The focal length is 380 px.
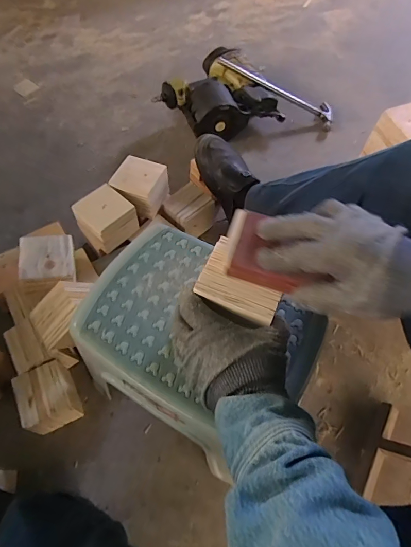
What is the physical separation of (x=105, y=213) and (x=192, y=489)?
548 millimetres

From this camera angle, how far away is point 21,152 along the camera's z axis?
41.83 inches

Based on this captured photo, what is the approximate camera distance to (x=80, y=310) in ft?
1.689

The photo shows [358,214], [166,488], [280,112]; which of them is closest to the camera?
[358,214]

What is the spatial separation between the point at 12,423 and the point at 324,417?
0.606 m

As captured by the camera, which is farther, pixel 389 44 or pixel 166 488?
pixel 389 44

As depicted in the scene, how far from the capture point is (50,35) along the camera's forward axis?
4.436 feet

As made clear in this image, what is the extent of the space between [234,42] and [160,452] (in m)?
1.381

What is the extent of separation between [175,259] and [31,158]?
75.6 centimetres

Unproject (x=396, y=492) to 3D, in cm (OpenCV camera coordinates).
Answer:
(33.6, 38.6, 66.2)

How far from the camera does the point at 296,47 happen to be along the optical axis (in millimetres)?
1334

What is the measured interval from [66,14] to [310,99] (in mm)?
979

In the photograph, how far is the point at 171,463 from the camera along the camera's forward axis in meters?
0.709

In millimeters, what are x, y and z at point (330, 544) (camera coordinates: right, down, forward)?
(75, 163, 226)

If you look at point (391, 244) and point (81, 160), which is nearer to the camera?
point (391, 244)

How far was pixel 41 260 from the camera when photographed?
70.2cm

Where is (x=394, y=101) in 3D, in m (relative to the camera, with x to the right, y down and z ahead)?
(0.611, -0.558, 1.218)

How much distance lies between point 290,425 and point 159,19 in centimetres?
160.3

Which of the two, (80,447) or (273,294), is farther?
(80,447)

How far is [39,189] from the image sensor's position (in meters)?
1.020

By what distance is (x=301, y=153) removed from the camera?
1100mm

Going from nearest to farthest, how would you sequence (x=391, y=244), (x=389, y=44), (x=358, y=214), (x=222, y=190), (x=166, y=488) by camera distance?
(x=391, y=244), (x=358, y=214), (x=166, y=488), (x=222, y=190), (x=389, y=44)

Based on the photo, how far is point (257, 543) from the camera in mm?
248
